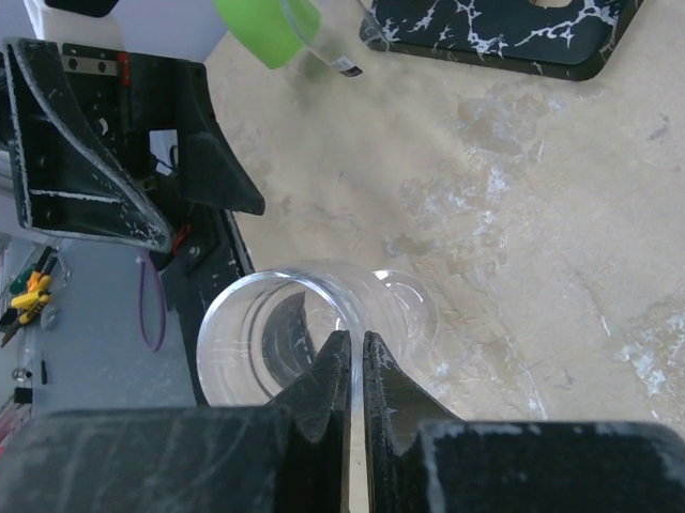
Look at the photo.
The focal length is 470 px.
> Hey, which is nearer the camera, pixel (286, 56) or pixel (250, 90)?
Pixel (286, 56).
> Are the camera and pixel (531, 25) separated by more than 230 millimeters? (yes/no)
Yes.
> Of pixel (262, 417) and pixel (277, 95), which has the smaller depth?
Pixel (262, 417).
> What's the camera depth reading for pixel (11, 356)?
~918 millimeters.
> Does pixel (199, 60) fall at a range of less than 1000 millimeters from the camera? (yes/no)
Yes.
